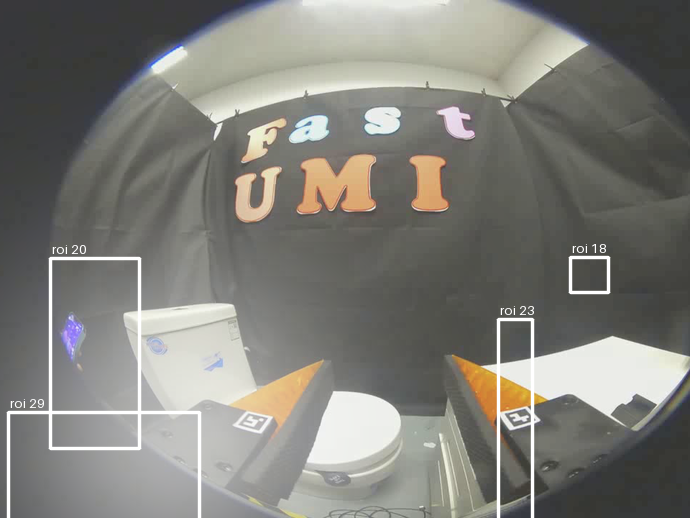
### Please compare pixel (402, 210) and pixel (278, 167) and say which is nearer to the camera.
pixel (402, 210)

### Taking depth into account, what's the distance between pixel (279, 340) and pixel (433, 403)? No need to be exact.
around 104 cm

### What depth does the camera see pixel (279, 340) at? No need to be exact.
around 131 cm

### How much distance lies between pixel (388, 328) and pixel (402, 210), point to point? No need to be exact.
around 68 cm

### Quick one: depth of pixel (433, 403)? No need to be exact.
around 106 cm

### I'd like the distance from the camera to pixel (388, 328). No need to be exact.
around 111 cm

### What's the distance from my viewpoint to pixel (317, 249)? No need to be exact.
around 121 cm

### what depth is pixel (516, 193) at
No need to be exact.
around 90 cm

